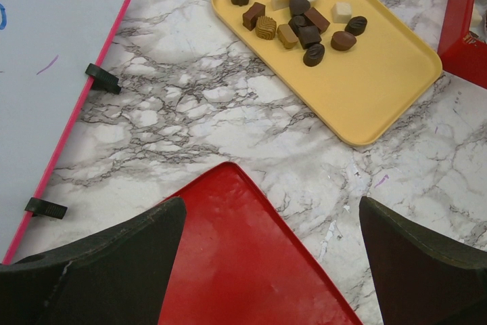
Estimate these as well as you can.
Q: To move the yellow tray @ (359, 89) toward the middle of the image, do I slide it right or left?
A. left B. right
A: A. left
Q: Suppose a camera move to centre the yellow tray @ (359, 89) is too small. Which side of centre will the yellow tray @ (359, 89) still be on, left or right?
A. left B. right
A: B. right
